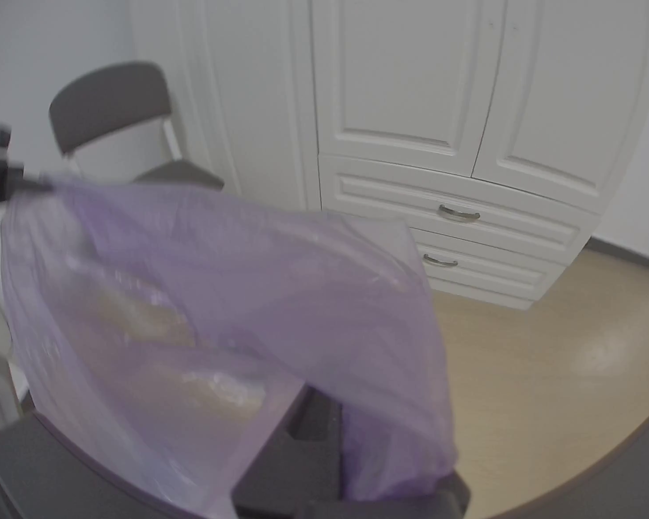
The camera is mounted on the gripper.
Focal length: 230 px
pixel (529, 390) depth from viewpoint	48.5 centimetres
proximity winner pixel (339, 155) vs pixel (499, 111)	pixel (499, 111)
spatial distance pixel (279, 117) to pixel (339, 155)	19.7 centimetres
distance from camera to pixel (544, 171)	36.0 centimetres
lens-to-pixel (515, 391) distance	49.6 centimetres
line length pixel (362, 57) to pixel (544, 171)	49.0 centimetres
